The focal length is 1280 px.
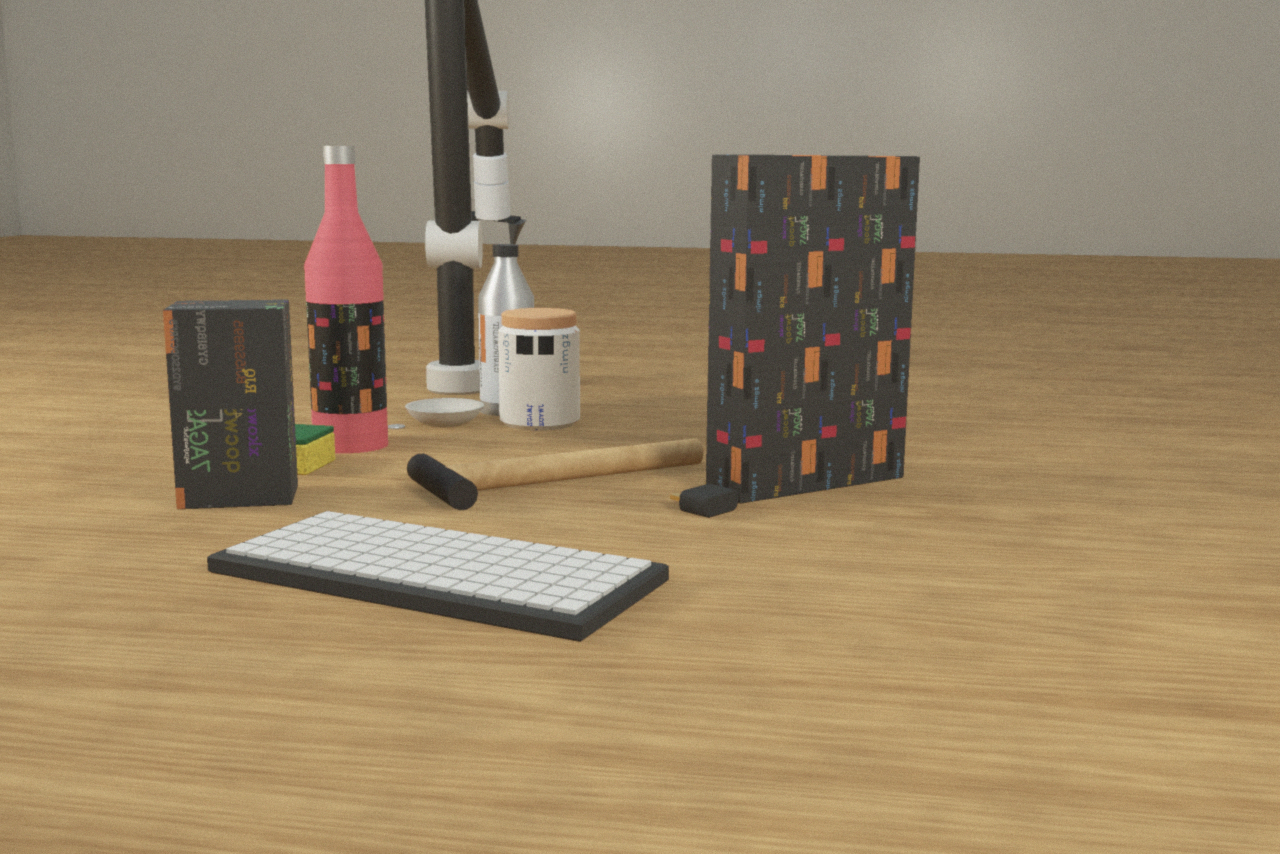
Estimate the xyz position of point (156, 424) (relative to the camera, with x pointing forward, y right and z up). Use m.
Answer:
(1.410, -0.534, 0.003)

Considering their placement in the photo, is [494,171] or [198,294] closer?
[494,171]

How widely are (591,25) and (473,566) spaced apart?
364.1 cm

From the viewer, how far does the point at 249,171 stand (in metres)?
4.521

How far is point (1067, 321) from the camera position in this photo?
238.7cm

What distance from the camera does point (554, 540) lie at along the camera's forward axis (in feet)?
3.258

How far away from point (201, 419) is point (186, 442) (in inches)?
0.91

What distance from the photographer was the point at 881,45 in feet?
13.413

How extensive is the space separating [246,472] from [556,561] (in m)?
0.337

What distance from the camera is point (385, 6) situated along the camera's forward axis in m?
4.325

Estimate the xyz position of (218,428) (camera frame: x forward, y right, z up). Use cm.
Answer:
(106.3, -35.1, -0.1)

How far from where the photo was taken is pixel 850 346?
113.4 cm

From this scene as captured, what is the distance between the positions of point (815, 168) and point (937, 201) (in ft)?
10.585

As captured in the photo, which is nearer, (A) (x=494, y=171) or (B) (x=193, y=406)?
(B) (x=193, y=406)

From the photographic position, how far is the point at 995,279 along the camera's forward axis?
323.1 cm

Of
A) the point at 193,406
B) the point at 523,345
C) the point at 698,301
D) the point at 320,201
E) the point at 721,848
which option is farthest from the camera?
the point at 320,201

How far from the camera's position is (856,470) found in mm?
1165
